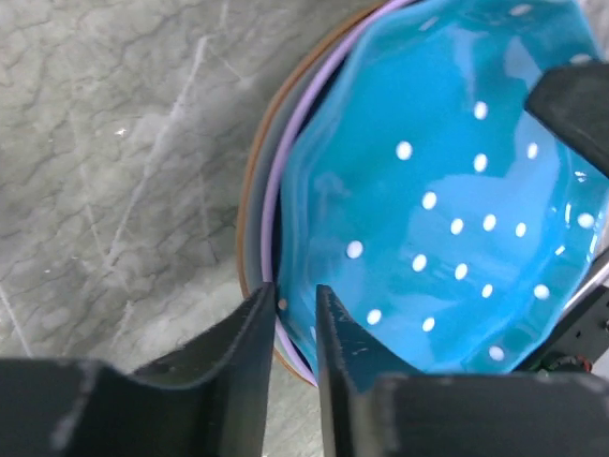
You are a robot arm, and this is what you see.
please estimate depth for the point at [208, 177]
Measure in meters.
0.172 meters or so.
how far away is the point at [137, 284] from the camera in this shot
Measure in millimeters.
170 millimeters or so.
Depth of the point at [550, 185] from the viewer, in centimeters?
Roughly 20.9 centimeters.
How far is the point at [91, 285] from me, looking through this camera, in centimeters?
Roughly 16.2 centimeters from the viewpoint.
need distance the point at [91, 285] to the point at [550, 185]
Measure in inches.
It's about 8.5 inches.
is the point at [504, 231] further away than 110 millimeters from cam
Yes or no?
Yes
